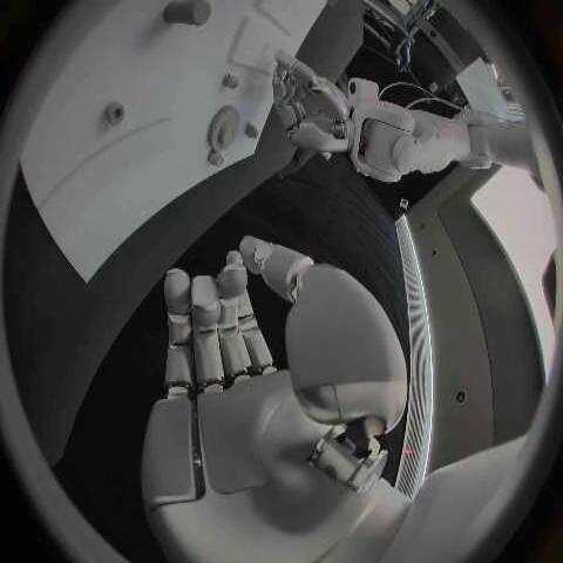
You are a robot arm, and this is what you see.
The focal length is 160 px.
Input: The spot at x=178, y=144 from the spot at x=364, y=216, distance in cm? Number only.
Output: 195.4
Input: How much further from the lens than the spot at x=250, y=112 is the spot at x=364, y=216 in cm? Number only.
Output: 143.0
Input: what depth is the spot at x=248, y=174 at
(Unit: cm) Number only.
Output: 41.0
Input: Compute the depth of the spot at x=178, y=144 in camera coordinates. (Unit: cm) Number only.
Output: 14.4
Input: Please compare the spot at x=392, y=198 and the spot at x=303, y=241 and say which is nearer to the camera.
Output: spot at x=303, y=241
Input: Quick one: depth of the spot at x=237, y=181 in cm? Number only.
Output: 38.4
Input: What's the length of the vector from the spot at x=250, y=112 to the spot at x=248, y=174 in cm? Number only.
Output: 19.8
